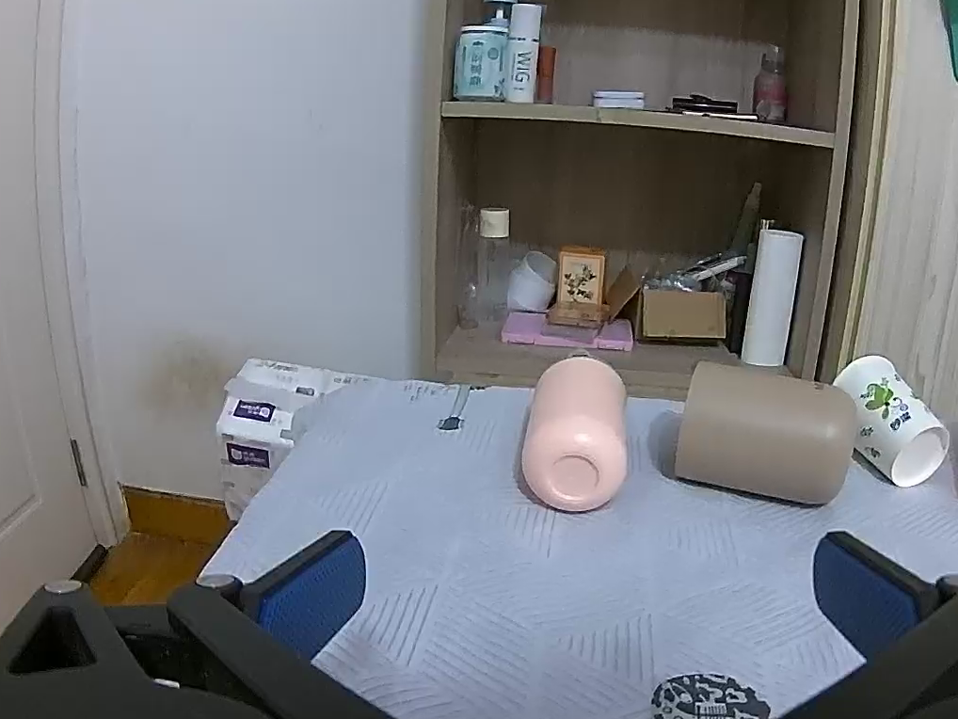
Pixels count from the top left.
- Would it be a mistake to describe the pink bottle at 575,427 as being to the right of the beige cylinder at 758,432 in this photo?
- yes
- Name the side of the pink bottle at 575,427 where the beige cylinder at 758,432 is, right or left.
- right
